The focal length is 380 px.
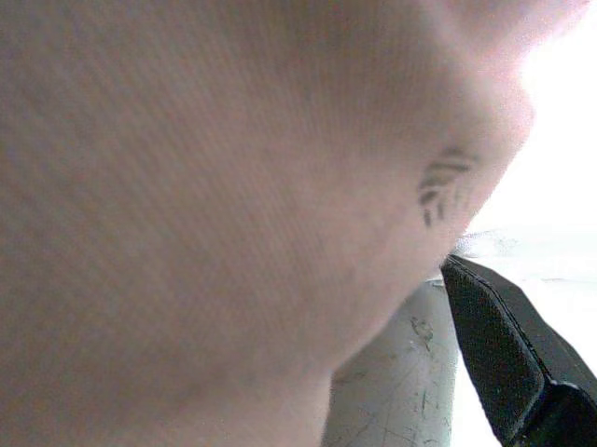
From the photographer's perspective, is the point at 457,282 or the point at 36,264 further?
the point at 457,282

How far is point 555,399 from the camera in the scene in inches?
2.77

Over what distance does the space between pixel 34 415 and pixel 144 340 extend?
0.022m

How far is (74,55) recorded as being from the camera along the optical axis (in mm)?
58

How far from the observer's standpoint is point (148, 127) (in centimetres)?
6.6

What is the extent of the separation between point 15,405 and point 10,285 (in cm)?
2.3

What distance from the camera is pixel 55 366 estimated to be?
0.068m

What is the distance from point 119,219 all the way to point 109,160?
0.011m

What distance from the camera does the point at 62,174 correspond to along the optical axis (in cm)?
6.2

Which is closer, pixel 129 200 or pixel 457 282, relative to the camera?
pixel 129 200

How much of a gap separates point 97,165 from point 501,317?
0.088 m

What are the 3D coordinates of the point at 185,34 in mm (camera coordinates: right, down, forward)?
(-19, -31, 64)

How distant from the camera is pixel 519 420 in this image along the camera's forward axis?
7.3 cm

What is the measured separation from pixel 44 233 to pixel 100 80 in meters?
0.027

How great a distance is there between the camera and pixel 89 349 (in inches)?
2.74

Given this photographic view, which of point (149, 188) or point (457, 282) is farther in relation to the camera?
point (457, 282)

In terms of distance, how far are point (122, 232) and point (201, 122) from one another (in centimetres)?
2.5

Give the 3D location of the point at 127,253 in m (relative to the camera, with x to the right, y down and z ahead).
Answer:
(-0.031, 0.007, 0.069)

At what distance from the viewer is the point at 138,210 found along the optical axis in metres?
0.068

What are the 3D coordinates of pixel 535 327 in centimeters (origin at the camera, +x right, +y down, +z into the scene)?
(5.0, 2.3, 7.8)

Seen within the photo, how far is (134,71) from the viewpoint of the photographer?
0.062 m
